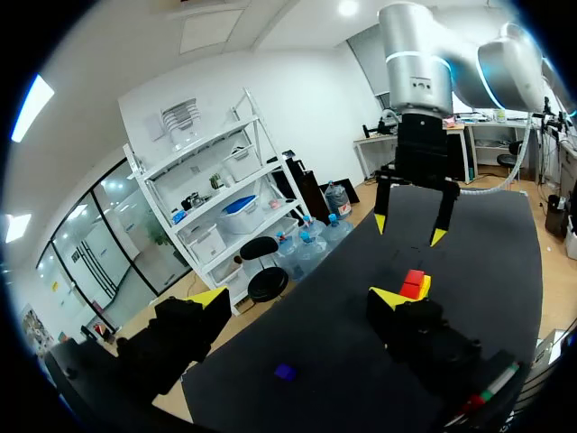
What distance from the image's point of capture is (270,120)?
1948 millimetres

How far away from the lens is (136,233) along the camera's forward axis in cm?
223.9

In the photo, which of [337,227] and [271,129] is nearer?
[337,227]

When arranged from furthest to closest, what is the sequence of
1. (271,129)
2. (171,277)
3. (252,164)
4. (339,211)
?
(171,277) > (339,211) > (271,129) > (252,164)

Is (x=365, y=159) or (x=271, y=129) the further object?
(x=365, y=159)

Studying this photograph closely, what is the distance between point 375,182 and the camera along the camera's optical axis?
9.050 feet

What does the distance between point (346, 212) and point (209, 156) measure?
1682 mm

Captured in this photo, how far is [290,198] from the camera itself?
1899mm

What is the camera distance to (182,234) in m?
1.61

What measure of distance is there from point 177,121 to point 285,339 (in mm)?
1582

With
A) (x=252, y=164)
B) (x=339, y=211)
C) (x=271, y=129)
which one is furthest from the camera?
(x=339, y=211)

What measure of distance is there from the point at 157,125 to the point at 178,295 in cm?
230.5

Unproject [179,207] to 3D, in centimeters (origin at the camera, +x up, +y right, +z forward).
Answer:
(13.3, -115.9, 161.1)

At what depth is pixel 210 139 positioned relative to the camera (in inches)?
50.44

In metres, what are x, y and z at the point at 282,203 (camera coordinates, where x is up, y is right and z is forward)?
(0.170, -0.149, 1.881)

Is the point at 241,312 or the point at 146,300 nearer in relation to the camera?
the point at 241,312

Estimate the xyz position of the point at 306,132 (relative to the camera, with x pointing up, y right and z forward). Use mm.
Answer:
(1117, 107, 2221)

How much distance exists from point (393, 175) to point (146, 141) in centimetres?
203.0

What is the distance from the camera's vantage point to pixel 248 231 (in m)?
1.55

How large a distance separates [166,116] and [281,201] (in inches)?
54.28

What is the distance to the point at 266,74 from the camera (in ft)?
5.83

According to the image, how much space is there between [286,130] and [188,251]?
1683 mm

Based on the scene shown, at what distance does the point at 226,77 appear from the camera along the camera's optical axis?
155.6 centimetres
